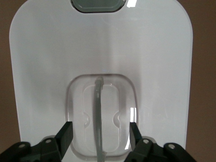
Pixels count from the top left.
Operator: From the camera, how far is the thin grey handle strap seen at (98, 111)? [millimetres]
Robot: Its depth is about 174 millimetres.
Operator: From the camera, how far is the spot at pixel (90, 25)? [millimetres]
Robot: Its depth is about 156 millimetres.
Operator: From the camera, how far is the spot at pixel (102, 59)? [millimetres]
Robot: Its depth is about 163 millimetres.
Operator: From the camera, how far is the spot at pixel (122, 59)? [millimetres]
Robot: Its depth is about 163 millimetres.
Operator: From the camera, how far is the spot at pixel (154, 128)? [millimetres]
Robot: Its depth is about 177 millimetres.
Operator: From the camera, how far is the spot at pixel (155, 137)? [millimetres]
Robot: Its depth is about 179 millimetres.
